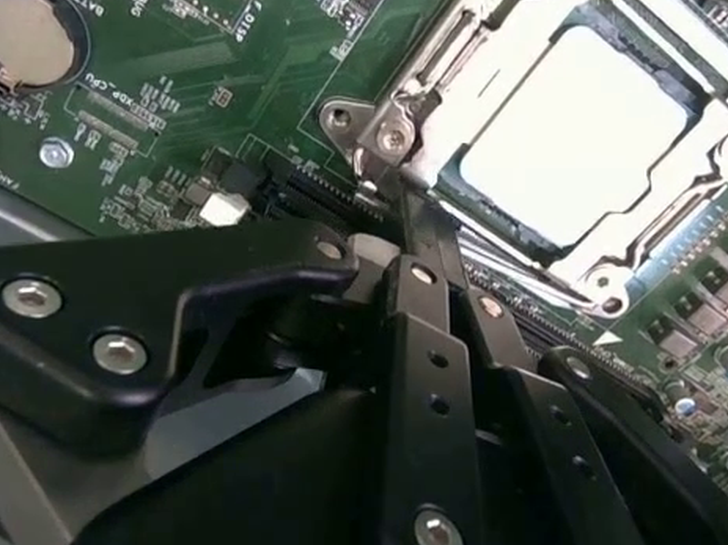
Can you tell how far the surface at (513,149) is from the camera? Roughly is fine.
147 mm
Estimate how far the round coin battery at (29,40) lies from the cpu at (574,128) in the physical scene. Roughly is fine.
124 mm
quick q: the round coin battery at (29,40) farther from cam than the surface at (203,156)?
nope
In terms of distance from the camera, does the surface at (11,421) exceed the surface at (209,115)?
nope
